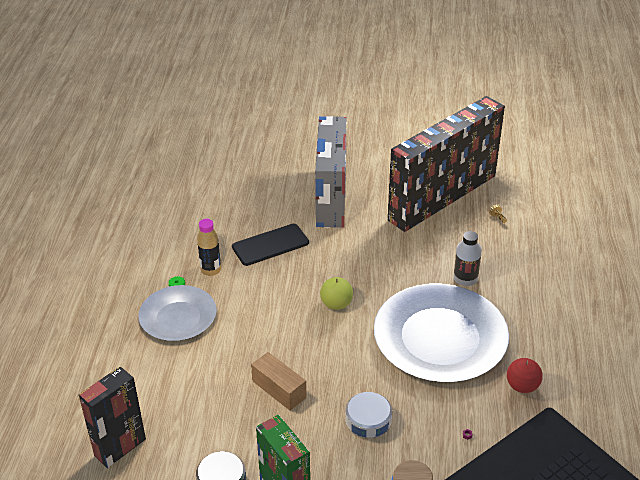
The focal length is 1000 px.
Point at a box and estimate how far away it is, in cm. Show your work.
Pixel: (331, 172)
Edge pixels: (329, 226), (331, 117)
Size in the image = sqrt((331 - 329)^2 + (226 - 117)^2) = 109 px
Real size ≈ 25.3 cm
Depth = focal length * real size / size in the image = 1000 * 25.3 / 109 = 232.1 cm
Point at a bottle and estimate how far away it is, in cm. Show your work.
Pixel: (467, 260)
Edge pixels: (456, 257), (480, 260)
Size in the image = sqrt((480 - 456)^2 + (260 - 257)^2) = 24 px
Real size ≈ 4.9 cm
Depth = focal length * real size / size in the image = 1000 * 4.9 / 24 = 204.2 cm
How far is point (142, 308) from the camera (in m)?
2.039
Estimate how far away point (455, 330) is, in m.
2.005
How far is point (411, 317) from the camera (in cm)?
203.3
